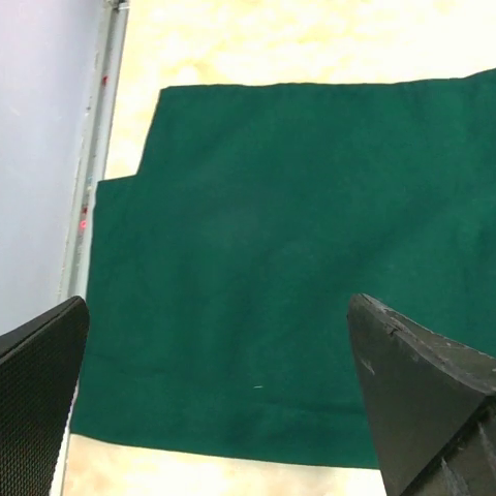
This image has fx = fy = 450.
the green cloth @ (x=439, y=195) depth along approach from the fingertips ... 18.2 centimeters.
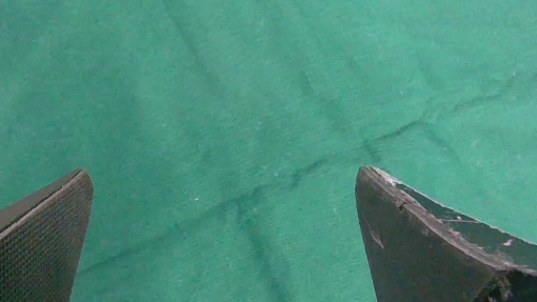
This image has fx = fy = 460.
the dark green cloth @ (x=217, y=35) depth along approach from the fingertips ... 16.2 centimeters.
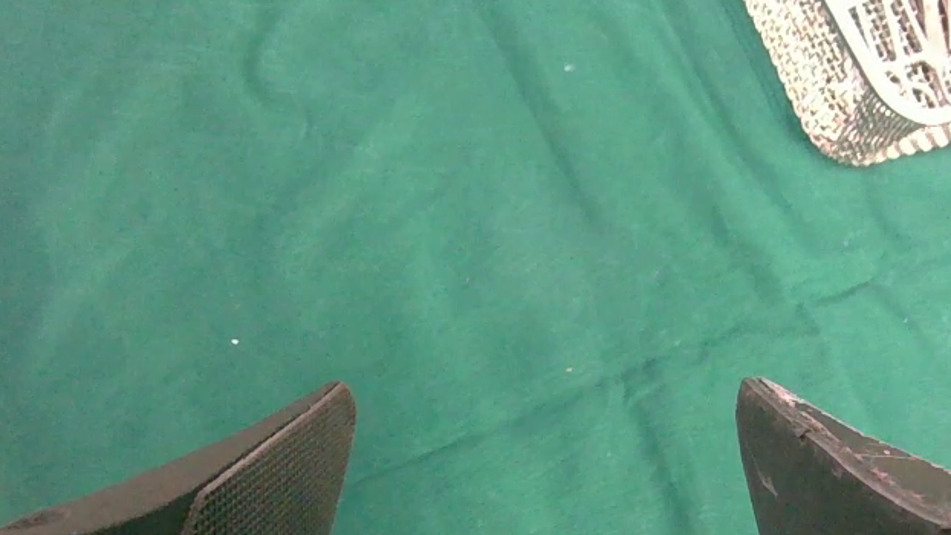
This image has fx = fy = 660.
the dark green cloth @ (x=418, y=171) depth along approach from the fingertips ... 17.8 centimeters.
